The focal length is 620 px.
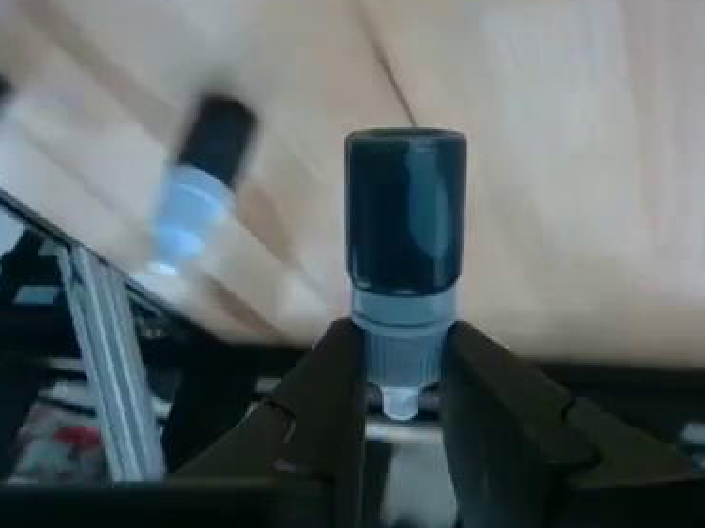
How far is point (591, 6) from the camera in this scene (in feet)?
0.38

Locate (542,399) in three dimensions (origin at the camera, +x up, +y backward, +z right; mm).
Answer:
(-17, -78, 24)

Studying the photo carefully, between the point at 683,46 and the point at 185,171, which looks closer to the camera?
the point at 683,46

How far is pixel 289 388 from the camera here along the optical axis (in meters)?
0.08

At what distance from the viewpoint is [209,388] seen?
0.35m

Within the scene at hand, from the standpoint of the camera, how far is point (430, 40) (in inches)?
5.15

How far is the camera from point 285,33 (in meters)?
0.14

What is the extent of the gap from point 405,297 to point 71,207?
19.6 centimetres

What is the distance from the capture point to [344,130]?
0.541ft

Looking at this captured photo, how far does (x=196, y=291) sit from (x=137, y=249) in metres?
0.04

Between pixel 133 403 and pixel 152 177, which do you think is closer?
pixel 152 177

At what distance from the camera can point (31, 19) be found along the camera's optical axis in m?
0.15

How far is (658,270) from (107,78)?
0.562 feet

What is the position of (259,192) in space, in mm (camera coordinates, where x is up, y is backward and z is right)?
(24, -204, -31)

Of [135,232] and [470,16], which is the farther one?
[135,232]

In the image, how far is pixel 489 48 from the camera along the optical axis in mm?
129

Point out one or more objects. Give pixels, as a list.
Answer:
- small food coloring bottle (405, 217)

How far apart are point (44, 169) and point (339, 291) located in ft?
0.40
